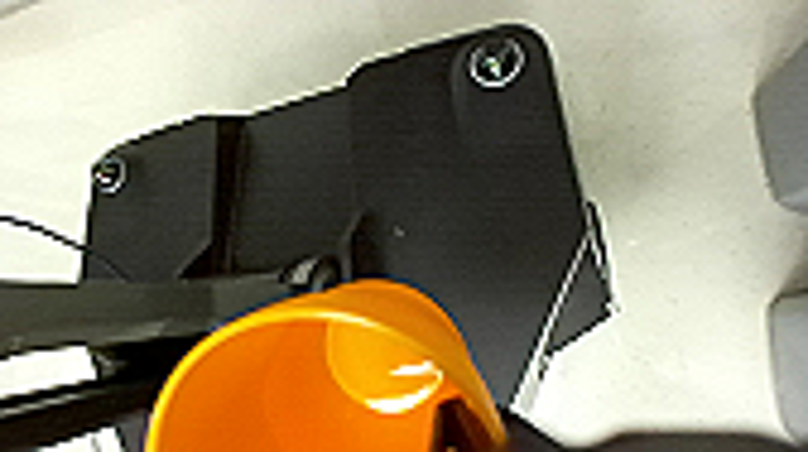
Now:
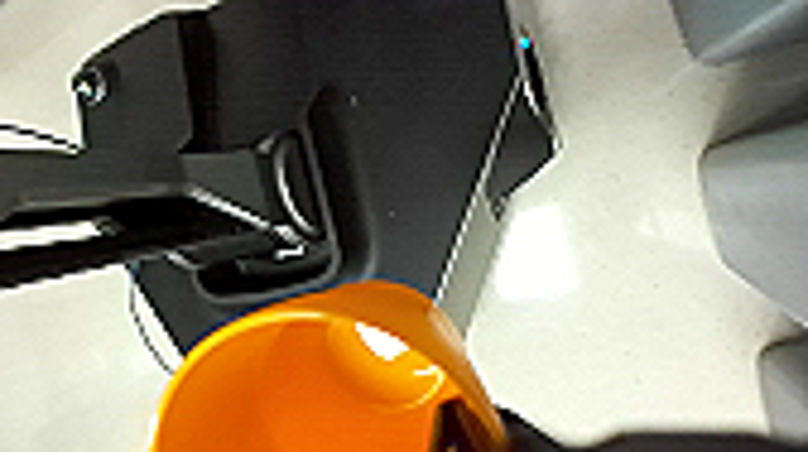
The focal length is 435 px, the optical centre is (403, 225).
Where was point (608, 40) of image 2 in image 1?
[648, 194]
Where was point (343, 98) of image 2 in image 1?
[387, 228]
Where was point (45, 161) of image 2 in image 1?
[42, 294]
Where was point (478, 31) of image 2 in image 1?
[544, 179]
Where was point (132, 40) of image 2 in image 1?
[163, 137]
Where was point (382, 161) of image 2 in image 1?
hidden
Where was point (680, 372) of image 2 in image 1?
out of view
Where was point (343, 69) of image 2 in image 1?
[391, 198]
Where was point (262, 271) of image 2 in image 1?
hidden
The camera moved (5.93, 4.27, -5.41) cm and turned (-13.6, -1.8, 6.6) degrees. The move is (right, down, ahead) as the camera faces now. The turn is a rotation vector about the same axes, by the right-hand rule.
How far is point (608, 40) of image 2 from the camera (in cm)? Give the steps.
Match in image 1: (648, 194)
Lens distortion: small
Without the rotation = (648, 194) rotated by (13.6, 1.8, -6.6) degrees = (669, 53)
Shift in x = 669 - 608 = 61 px
Pixels from centre = 669 - 403 = 266 px
Depth = (focal length * move right - pixels from centre * move ahead) / shift = (435 * 5.93 - 266 * (-5.41)) / 61 = (2579.55 - (-1439.06)) / 61 = 4018.61 / 61 = 65.9 cm
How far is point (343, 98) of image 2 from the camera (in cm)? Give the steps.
Match in image 1: (387, 228)
Lens distortion: small
Without the rotation = (387, 228) rotated by (13.6, 1.8, -6.6) degrees = (395, 124)
Shift in x = 395 - 343 = 52 px
Pixels from centre = 395 - 403 = -8 px
Depth = (focal length * move right - pixels from centre * move ahead) / shift = (435 * 5.93 - (-8) * (-5.41)) / 52 = (2579.55 - 43.28) / 52 = 2536.27 / 52 = 48.8 cm
